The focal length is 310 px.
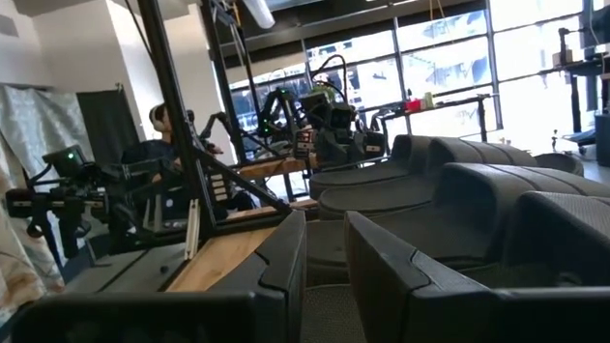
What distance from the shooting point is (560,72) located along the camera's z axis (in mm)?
4006

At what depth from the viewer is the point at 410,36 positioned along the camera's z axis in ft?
14.986

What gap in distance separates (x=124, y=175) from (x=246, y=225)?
36.3 cm

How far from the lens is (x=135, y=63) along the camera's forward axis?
3697mm

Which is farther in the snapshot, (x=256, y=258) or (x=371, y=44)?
(x=371, y=44)

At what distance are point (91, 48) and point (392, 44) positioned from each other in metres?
3.870

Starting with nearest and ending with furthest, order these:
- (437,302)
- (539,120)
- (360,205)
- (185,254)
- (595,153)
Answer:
1. (437,302)
2. (360,205)
3. (185,254)
4. (595,153)
5. (539,120)

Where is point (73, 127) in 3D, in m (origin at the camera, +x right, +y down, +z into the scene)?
(-2.299, -0.442, 3.097)

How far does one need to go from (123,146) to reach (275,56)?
8.043 ft

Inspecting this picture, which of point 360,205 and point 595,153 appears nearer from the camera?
point 360,205

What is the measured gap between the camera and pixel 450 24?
4.510m

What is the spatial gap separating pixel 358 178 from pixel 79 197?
2.443 ft

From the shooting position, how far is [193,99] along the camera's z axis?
432.7 centimetres

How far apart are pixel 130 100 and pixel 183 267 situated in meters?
3.531

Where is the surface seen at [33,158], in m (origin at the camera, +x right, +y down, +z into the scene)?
(-2.347, -0.108, 2.684)

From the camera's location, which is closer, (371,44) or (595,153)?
(595,153)

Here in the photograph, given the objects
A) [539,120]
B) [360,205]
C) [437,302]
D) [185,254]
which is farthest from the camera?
[539,120]

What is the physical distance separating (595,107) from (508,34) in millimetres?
1487

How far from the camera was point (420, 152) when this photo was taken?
13.97 inches

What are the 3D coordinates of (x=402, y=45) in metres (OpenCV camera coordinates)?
(1.422, -1.830, 4.591)

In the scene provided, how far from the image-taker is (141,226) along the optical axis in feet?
2.909

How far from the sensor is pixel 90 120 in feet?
10.461

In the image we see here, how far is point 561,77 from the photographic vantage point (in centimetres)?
402.3
